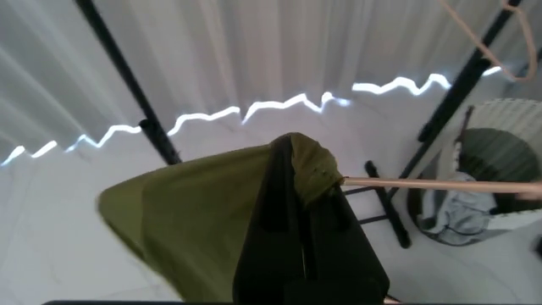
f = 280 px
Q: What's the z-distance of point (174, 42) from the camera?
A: about 112.5 centimetres
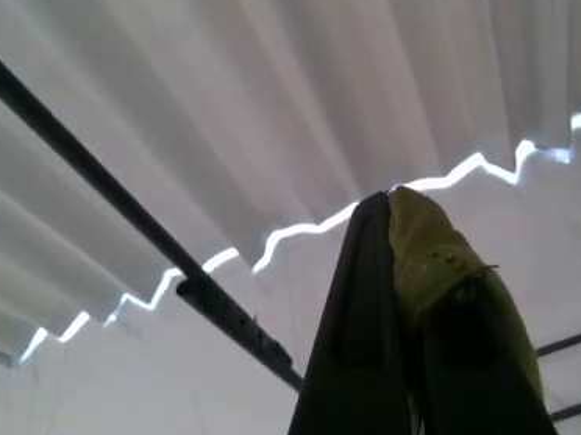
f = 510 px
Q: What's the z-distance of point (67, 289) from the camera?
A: about 164.2 centimetres
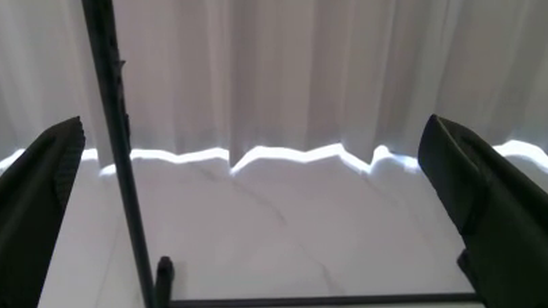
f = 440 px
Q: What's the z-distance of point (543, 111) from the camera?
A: about 144.7 centimetres
